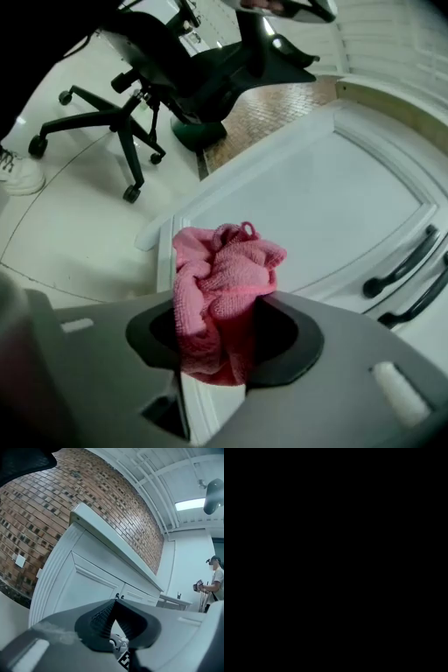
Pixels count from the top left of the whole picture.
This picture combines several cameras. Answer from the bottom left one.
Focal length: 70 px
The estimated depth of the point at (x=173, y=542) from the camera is 171.8 cm.
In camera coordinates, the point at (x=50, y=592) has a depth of 17.0 cm.
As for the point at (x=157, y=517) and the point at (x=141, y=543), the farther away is the point at (x=157, y=517).
